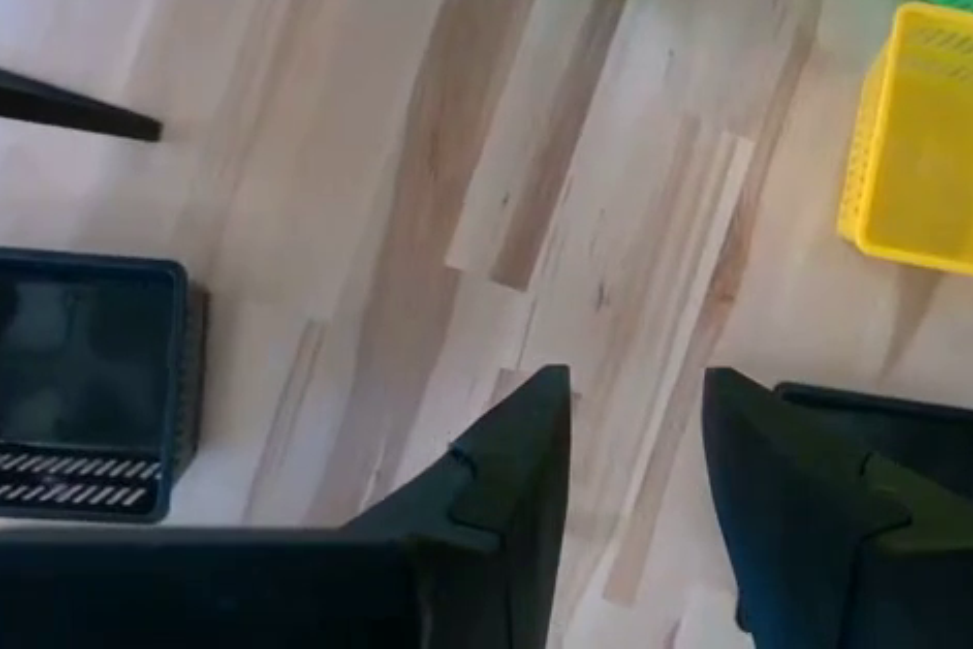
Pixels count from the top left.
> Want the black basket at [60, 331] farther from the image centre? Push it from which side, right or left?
right
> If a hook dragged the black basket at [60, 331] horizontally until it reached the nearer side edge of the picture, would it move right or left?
left
